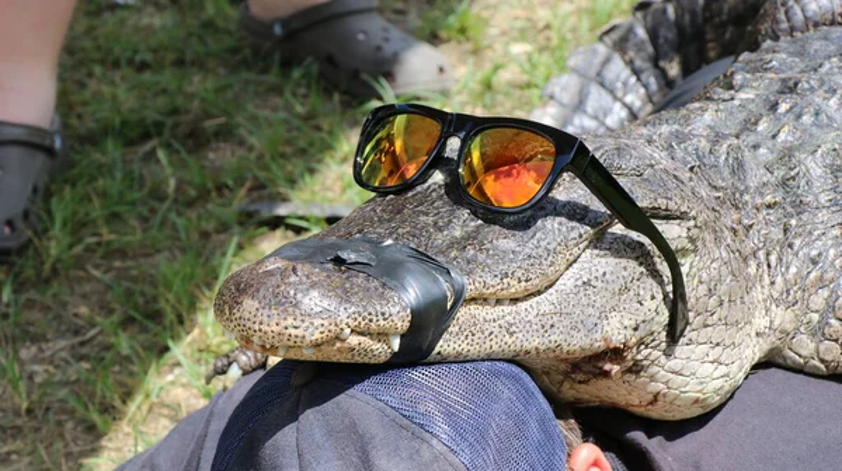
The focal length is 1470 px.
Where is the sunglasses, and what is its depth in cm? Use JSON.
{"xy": [497, 168], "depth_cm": 85.5}
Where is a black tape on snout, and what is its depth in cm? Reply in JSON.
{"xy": [397, 276], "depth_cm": 77.3}
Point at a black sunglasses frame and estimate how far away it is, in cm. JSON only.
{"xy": [562, 163], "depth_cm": 82.8}
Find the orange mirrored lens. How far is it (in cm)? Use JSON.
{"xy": [507, 166], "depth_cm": 85.4}
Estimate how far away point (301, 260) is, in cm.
77.2
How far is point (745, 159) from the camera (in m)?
0.99
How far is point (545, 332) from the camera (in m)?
0.84
